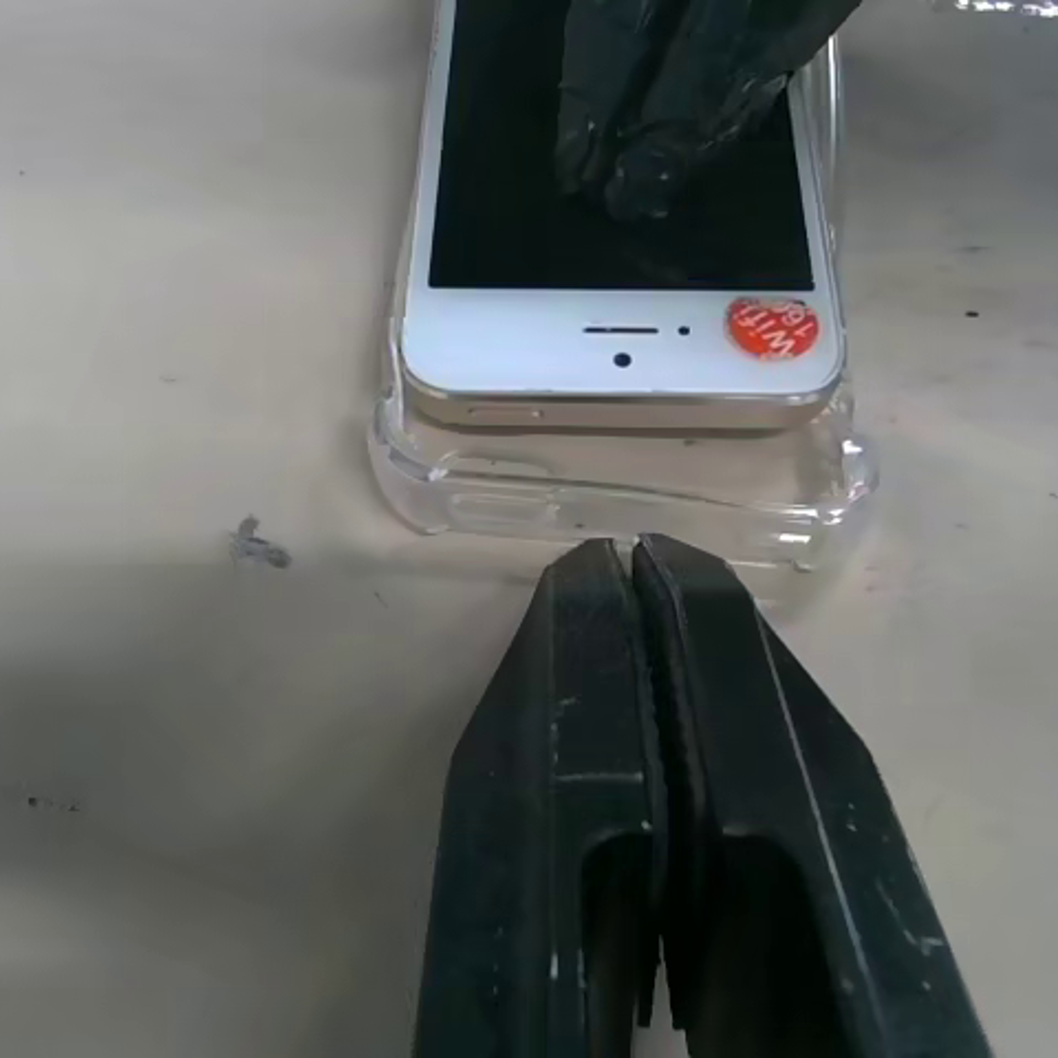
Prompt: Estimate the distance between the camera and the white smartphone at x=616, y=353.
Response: roughly 109 mm

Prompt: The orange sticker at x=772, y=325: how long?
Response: roughly 11 mm

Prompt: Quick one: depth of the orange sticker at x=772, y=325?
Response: roughly 110 mm

